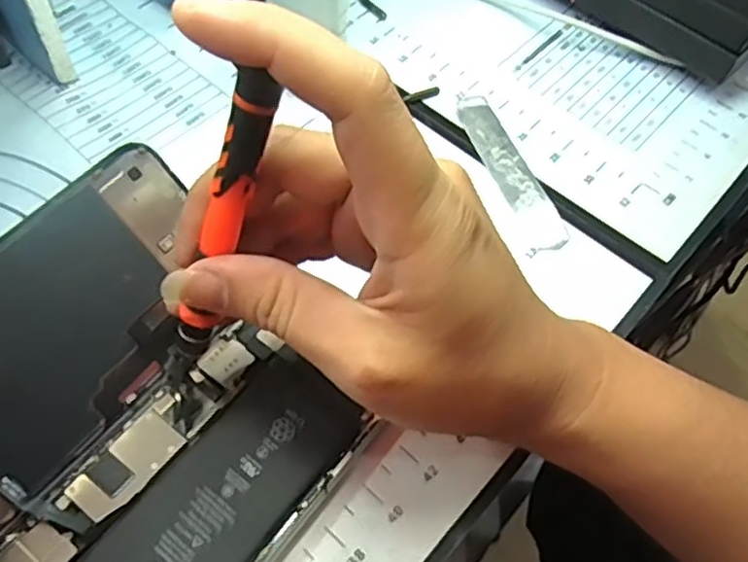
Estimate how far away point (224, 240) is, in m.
0.209
